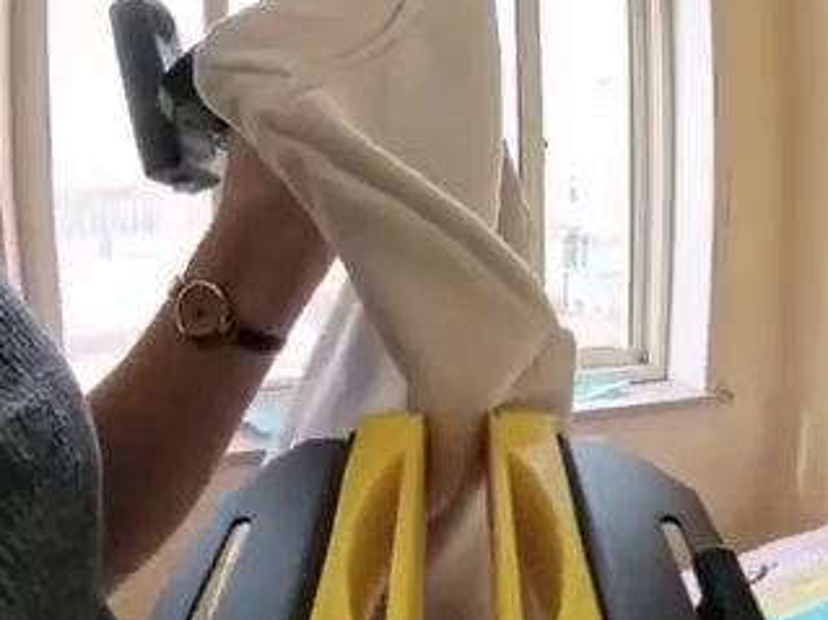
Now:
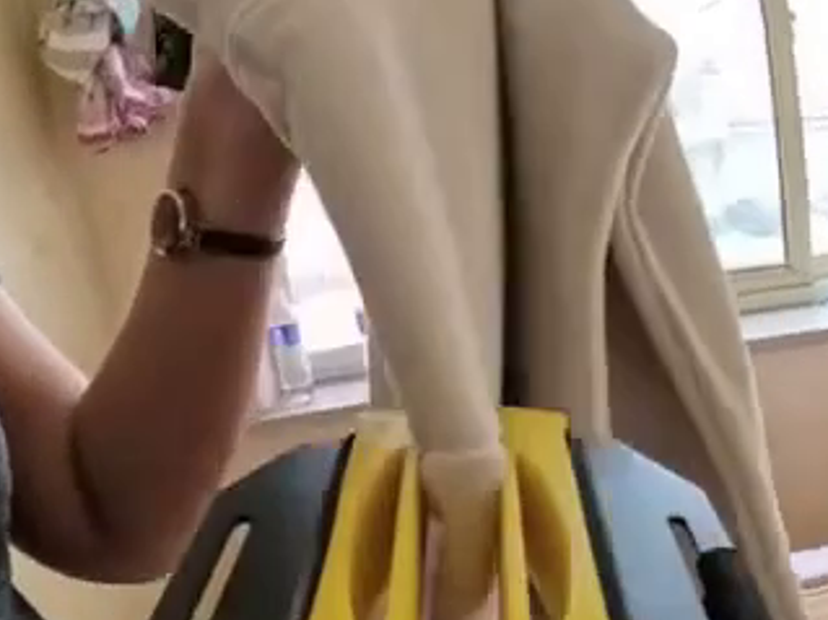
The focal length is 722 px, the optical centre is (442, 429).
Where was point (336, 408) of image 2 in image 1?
hidden
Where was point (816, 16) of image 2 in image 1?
[563, 145]
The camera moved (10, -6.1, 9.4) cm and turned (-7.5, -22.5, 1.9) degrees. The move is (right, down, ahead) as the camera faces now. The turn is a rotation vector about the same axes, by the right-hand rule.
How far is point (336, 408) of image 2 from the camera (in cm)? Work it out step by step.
Same point in image 1: hidden, so can't triangulate
Estimated depth ≈ 153.7 cm
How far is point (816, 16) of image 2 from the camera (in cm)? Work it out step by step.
Same point in image 1: (563, 145)
Lens distortion: too large to triangulate
Estimated depth ≈ 141.2 cm
